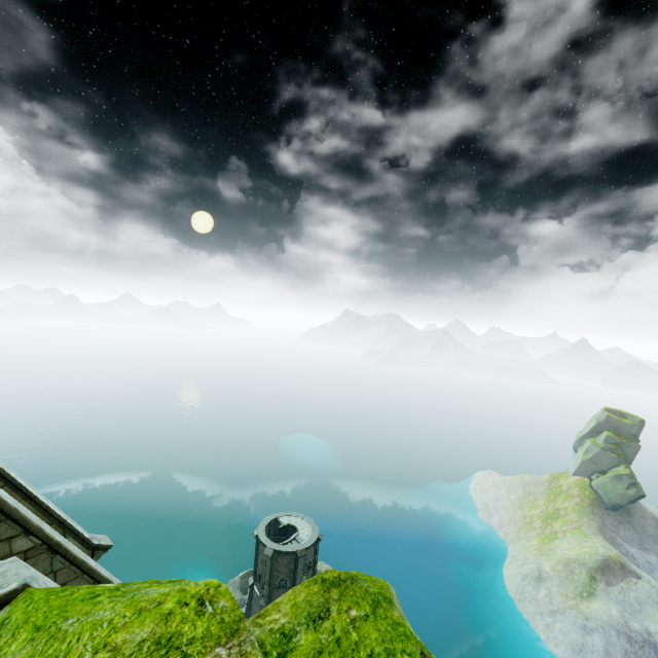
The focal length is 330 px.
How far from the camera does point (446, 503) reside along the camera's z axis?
3066 inches

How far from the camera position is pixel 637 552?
5406cm

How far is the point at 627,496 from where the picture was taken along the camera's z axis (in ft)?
192

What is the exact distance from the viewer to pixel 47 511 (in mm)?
12281

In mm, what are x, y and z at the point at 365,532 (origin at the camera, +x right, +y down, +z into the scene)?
(8078, 44939, 72812)

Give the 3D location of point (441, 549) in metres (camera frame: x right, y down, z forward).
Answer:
(22.54, 44.16, 65.88)

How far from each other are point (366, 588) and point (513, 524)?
79905 mm

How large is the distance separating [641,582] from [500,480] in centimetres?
3319

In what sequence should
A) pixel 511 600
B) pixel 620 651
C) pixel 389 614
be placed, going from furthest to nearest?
pixel 511 600, pixel 620 651, pixel 389 614

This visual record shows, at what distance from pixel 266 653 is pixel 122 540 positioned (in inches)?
3439

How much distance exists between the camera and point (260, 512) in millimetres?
79062

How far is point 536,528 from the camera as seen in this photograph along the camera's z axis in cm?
6066

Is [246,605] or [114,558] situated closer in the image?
[246,605]

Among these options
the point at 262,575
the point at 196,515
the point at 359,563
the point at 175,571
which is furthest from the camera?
the point at 196,515

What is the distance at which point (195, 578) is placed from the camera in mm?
51125

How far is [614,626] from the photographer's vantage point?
40750 millimetres

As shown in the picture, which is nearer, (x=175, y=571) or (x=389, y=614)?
(x=389, y=614)

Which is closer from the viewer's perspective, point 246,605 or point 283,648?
point 283,648

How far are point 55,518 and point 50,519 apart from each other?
120 mm

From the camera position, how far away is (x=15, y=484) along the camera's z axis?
37.7ft

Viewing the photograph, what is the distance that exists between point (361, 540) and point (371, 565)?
6076 millimetres

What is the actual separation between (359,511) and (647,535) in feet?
175

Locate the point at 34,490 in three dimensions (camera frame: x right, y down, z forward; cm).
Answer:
(-1081, 594, 1208)
